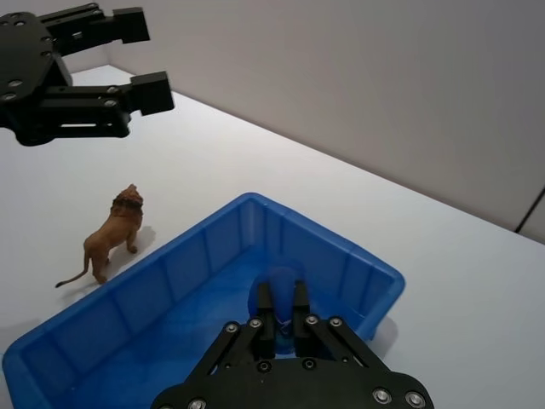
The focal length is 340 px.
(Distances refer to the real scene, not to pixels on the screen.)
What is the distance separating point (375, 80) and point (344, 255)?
10.80 inches

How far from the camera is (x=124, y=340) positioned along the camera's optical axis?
0.292 metres

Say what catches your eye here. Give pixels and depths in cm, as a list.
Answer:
- brown doll (115,233): 34.5 cm
- box (324,239): 30.5 cm

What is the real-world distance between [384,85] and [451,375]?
346 millimetres

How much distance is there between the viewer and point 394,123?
0.463m

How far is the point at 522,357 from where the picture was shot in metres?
0.295

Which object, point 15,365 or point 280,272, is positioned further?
point 15,365

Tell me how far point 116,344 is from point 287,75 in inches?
17.53

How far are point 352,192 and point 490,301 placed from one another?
0.688 ft

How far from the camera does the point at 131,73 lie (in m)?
0.839

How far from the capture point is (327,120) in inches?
20.94

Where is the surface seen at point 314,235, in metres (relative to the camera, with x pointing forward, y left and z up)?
(0.310, -0.040, -0.028)

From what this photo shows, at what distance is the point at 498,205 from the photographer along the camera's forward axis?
0.425 meters

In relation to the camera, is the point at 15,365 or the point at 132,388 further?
the point at 132,388

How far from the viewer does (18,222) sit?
42.6cm

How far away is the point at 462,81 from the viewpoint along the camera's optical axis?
38.4cm

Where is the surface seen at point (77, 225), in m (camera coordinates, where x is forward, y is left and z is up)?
(0.423, 0.245, -0.026)
